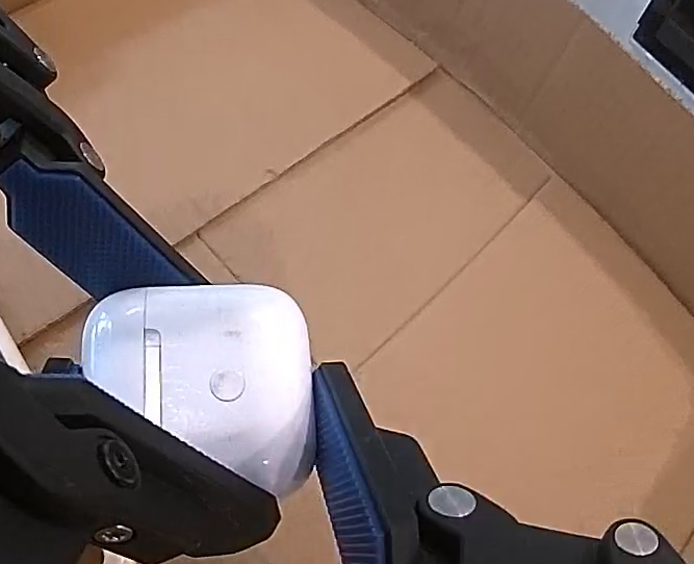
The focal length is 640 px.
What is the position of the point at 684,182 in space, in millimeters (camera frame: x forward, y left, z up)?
(277, -165, 41)

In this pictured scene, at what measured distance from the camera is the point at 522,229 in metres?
0.302

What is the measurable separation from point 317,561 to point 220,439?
0.127 meters

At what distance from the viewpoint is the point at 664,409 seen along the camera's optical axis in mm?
277

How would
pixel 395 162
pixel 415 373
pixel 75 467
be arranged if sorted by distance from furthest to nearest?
pixel 395 162 → pixel 415 373 → pixel 75 467

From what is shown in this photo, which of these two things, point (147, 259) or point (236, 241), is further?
point (236, 241)

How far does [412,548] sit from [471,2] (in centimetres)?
28.9

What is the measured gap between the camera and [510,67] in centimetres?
31.1

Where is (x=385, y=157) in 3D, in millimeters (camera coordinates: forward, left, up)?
(301, -19, 58)

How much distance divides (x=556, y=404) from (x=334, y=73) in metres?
0.192

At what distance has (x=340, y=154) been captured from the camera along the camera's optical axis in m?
0.296

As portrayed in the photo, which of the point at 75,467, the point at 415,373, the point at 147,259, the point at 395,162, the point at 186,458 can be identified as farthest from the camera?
the point at 395,162

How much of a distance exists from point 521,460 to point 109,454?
215 millimetres

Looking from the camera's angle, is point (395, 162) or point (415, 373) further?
point (395, 162)

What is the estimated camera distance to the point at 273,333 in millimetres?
119

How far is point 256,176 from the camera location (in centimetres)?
27.9

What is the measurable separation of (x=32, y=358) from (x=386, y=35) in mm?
247

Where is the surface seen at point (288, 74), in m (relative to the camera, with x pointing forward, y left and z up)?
(0.310, 0.027, 0.103)

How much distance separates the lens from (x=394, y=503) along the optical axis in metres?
0.087

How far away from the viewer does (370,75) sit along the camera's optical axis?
321mm

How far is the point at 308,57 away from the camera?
0.317 metres

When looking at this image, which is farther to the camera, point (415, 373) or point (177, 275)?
point (415, 373)

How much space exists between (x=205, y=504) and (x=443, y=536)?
3.6 cm
